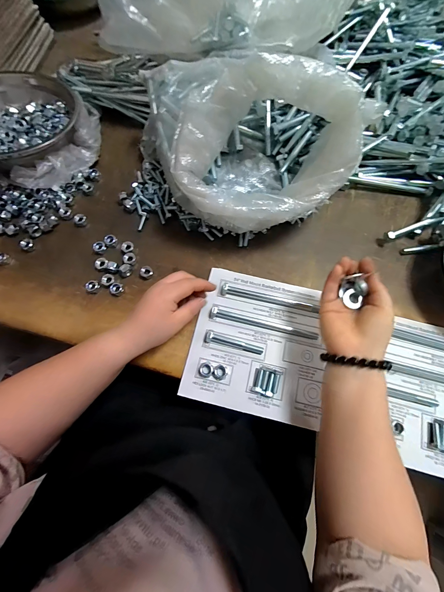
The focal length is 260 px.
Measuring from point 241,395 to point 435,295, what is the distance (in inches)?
13.19

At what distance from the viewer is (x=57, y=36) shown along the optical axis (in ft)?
1.878

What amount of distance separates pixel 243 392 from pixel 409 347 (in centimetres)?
24.4

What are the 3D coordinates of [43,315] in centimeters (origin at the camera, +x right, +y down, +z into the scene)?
(-26.4, 2.9, 38.3)

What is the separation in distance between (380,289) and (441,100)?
37.6 centimetres

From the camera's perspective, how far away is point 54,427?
0.266 meters

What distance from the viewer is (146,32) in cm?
36.9

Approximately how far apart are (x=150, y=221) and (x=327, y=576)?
465 millimetres

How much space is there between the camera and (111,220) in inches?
17.10

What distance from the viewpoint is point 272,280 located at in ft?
1.311

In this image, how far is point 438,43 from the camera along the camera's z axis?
48.4 cm

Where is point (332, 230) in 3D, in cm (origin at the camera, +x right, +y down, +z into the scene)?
(18.3, -10.8, 42.9)

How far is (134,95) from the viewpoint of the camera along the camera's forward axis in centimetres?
48.2

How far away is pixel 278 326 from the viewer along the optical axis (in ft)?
1.238

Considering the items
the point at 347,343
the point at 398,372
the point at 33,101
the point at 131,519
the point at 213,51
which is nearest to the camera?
the point at 131,519

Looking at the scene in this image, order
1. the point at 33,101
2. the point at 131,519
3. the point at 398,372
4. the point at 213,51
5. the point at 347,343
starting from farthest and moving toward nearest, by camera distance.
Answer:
1. the point at 33,101
2. the point at 213,51
3. the point at 398,372
4. the point at 347,343
5. the point at 131,519

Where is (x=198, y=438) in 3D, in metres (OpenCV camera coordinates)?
(-0.028, 0.169, 0.307)

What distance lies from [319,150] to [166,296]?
0.275 metres

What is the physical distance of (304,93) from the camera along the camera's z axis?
0.291 meters

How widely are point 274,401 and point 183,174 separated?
31.5cm

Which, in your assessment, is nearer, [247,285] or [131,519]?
[131,519]

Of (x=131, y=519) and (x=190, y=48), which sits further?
(x=190, y=48)

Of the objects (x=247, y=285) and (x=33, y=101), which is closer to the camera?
(x=247, y=285)
